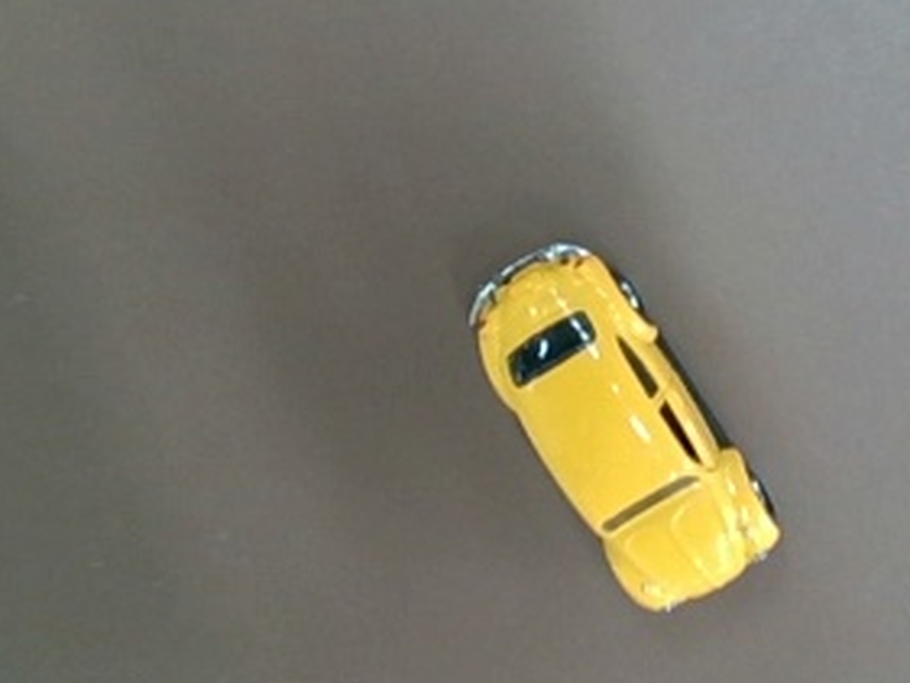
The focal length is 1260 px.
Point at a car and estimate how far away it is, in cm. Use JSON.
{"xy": [626, 428], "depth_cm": 33.1}
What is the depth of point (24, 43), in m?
0.365
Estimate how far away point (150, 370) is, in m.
0.377
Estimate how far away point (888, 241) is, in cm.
35.0
